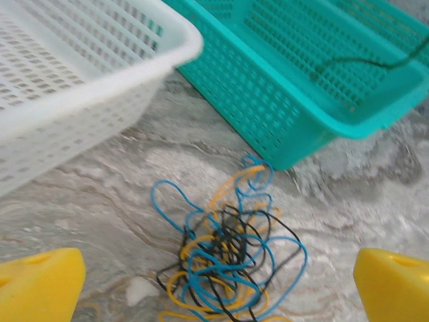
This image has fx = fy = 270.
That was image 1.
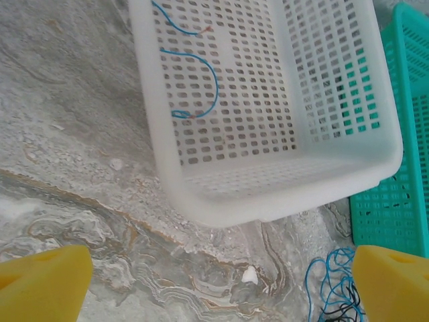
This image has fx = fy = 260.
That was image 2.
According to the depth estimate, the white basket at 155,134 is 14.1 cm from the camera.
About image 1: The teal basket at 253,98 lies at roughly 26.6 cm from the camera.
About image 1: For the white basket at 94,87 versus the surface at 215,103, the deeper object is the surface at 215,103.
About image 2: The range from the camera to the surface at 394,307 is 7.3 cm.
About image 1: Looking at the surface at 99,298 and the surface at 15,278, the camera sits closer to the surface at 15,278.
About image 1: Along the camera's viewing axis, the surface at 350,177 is 33.8 cm out.
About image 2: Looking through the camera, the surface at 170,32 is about 26.6 cm away.
